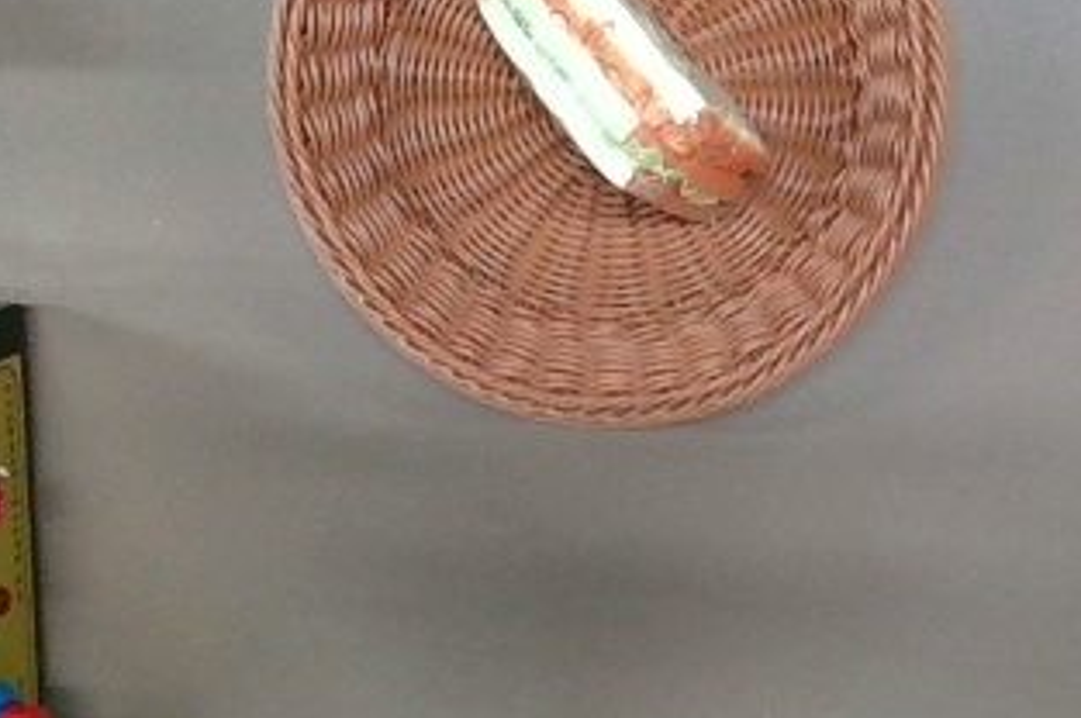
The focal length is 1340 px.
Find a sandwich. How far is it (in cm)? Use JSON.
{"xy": [623, 70], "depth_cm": 51.8}
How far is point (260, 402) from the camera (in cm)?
66.5
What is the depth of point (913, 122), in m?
0.576
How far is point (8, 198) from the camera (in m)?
0.644
